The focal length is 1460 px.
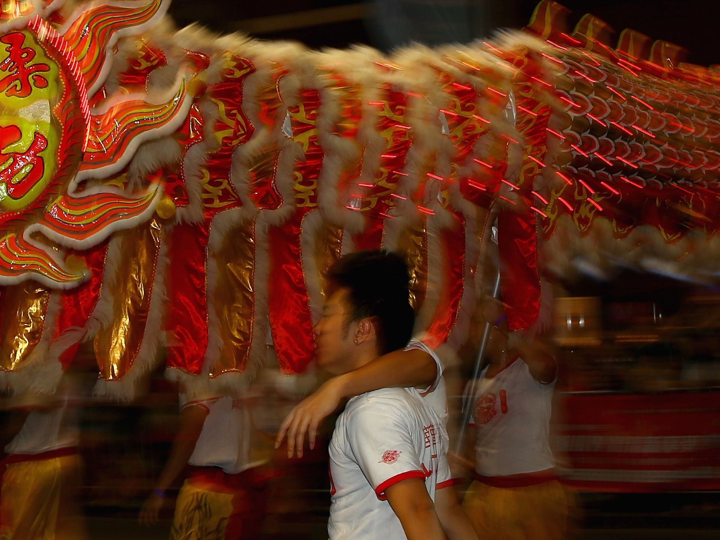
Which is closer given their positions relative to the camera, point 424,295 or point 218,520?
point 424,295

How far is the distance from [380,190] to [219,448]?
236cm

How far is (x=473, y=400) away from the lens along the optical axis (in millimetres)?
5410

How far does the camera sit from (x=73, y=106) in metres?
4.29

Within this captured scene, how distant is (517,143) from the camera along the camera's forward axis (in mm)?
5113

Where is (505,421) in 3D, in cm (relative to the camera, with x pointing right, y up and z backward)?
(60, -64, -618)

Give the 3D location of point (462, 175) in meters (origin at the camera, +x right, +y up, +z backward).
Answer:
(0.35, 0.33, -5.04)

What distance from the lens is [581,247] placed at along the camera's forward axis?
5.57 m

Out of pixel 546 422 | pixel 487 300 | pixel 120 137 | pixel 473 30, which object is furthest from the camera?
pixel 473 30

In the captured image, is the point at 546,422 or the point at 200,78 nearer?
the point at 200,78

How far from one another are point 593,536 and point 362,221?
7052mm

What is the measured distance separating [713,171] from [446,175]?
1306mm

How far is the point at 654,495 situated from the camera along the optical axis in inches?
464

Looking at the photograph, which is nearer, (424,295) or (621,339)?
(424,295)

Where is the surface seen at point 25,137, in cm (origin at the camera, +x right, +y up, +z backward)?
(-98, 39, -422)

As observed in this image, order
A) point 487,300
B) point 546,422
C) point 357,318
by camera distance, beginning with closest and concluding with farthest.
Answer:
point 357,318
point 487,300
point 546,422

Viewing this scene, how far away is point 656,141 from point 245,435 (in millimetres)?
2521

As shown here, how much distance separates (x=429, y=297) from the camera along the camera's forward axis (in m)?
5.05

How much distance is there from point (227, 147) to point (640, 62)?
181 centimetres

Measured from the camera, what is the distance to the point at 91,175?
14.3ft

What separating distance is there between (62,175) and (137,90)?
41cm

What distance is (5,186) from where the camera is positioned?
4.19 meters

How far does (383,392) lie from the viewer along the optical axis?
10.8ft
